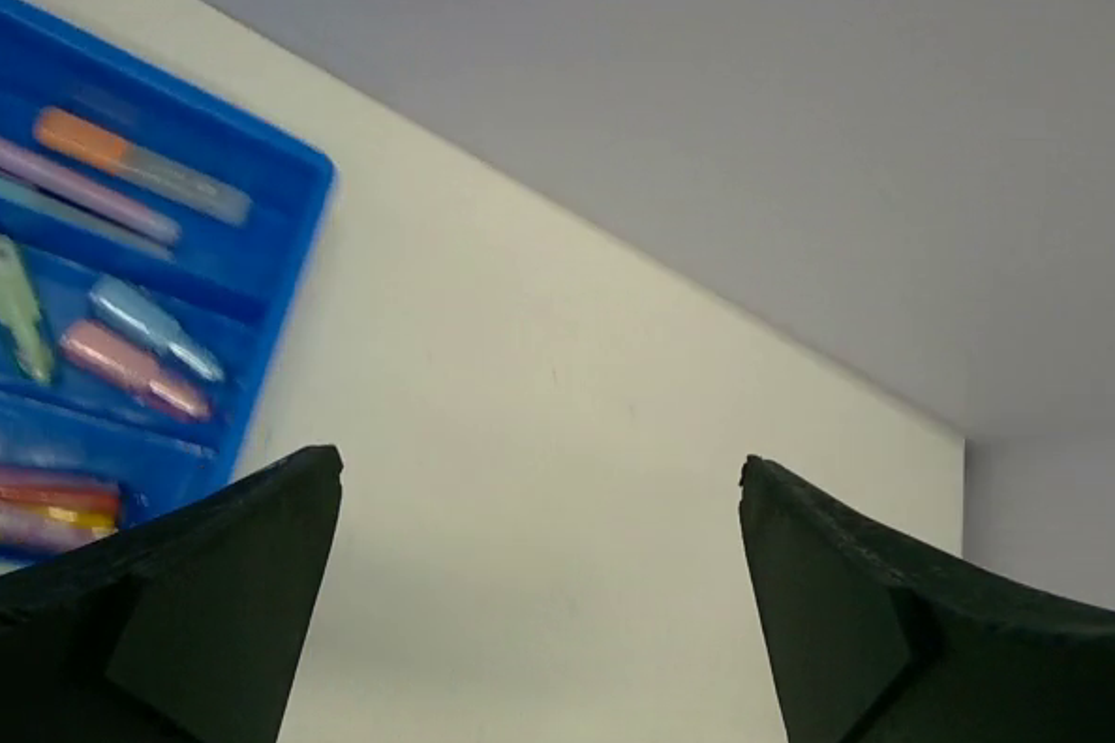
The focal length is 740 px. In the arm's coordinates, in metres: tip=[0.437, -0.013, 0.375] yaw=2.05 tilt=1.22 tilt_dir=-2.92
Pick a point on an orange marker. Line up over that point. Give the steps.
Orange marker: pixel (143, 158)
Spot straight below the gripper: (212, 540)
Gap right in the picture ≈ -0.069 m
Gap up in the picture ≈ 0.221 m
Picture right, in the arm's axes = (cos(yaw), sin(yaw)) = (cos(2.05), sin(2.05)) = (-0.461, 0.887)
Picture up, in the arm's axes = (-sin(yaw), cos(yaw)) = (-0.887, -0.461)
Move = gap right × picture right + gap up × picture up = -0.069 × (-0.461, 0.887) + 0.221 × (-0.887, -0.461) = (-0.164, -0.163) m
New position = tip + move = (0.437, -0.013) + (-0.164, -0.163) = (0.273, -0.176) m
Length of the move = √((-0.164)² + (-0.163)²) = 0.231 m
Already lined up (within 0.02 m)? 0.231 ≥ 0.02, so no
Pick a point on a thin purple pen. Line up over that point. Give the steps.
Thin purple pen: pixel (68, 179)
Spot straight below the gripper: (212, 540)
Gap right in the picture ≈ -0.103 m
Gap up in the picture ≈ 0.193 m
Picture right, in the arm's axes = (cos(yaw), sin(yaw)) = (cos(2.05), sin(2.05)) = (-0.461, 0.887)
Picture up, in the arm's axes = (-sin(yaw), cos(yaw)) = (-0.887, -0.461)
Move = gap right × picture right + gap up × picture up = -0.103 × (-0.461, 0.887) + 0.193 × (-0.887, -0.461) = (-0.124, -0.180) m
New position = tip + move = (0.437, -0.013) + (-0.124, -0.180) = (0.313, -0.193) m
Length of the move = √((-0.124)² + (-0.180)²) = 0.219 m
Already lined up (within 0.02 m)? 0.219 ≥ 0.02, so no
